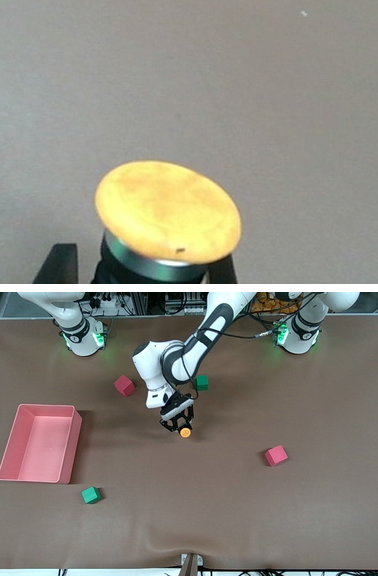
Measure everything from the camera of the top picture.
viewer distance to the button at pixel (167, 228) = 12.0 centimetres.
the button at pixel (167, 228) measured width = 3.7 centimetres.
